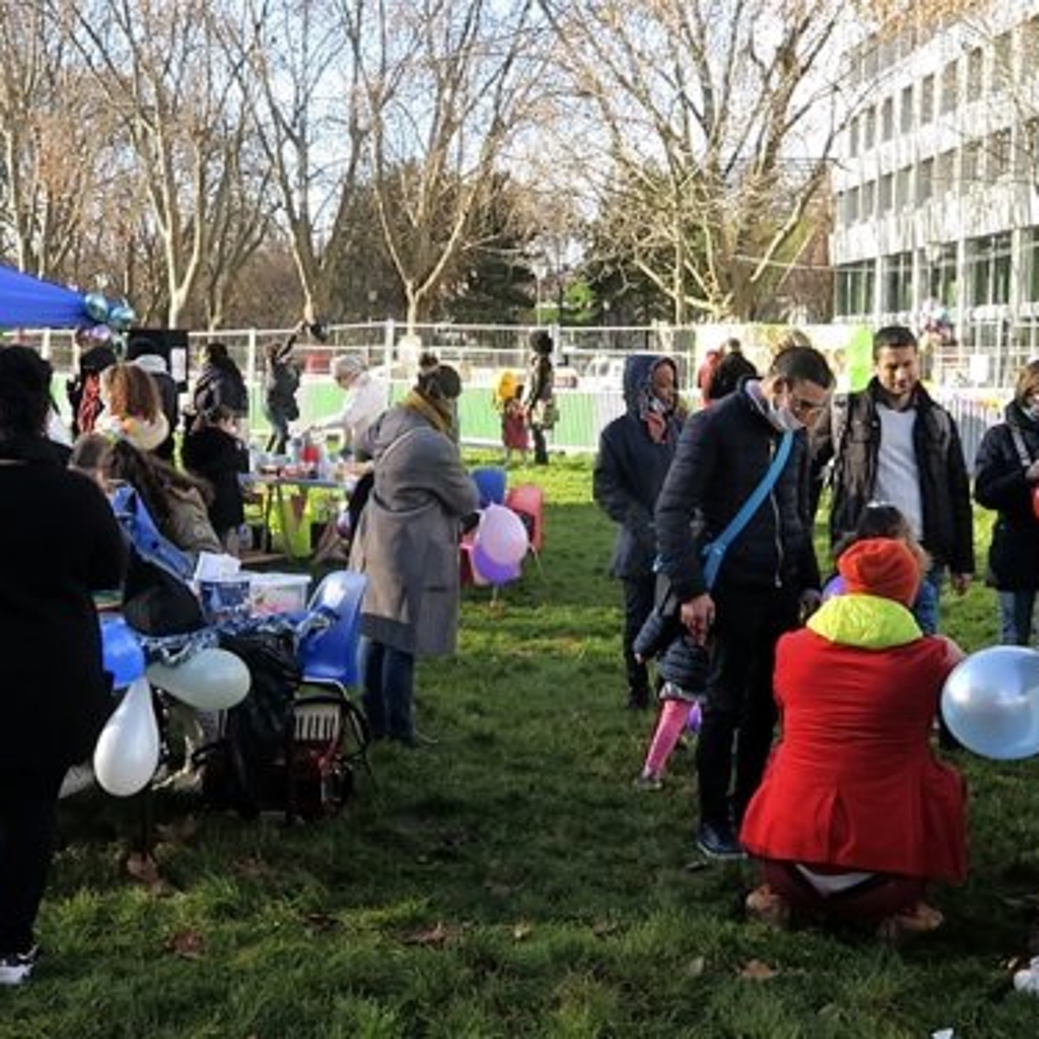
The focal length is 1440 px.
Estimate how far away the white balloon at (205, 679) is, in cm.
452.7
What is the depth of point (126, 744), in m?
4.180
